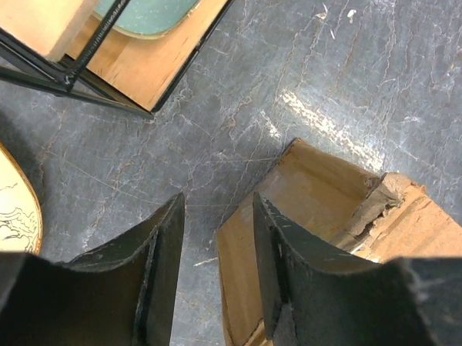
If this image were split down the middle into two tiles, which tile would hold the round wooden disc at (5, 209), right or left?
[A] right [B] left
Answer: B
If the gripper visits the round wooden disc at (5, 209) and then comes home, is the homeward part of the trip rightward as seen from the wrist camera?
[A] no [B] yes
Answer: B
